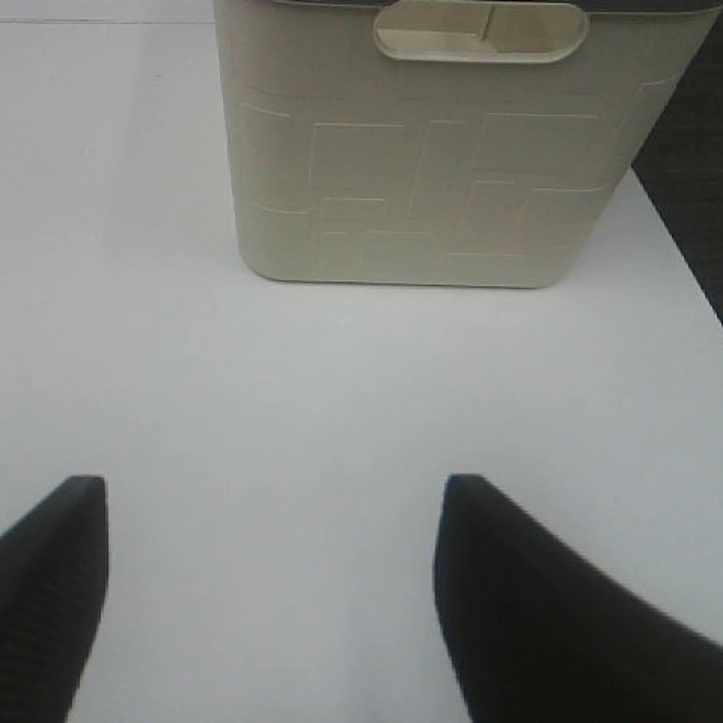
[INFO] the bin @ [454, 167] forward distance from tips along the gripper's axis: 30.7 cm
[INFO] vertical aim offset for the bin @ [454, 167], gripper frame: up: 1.2 cm
[INFO] the bin @ [454, 167] left or right of hand: right
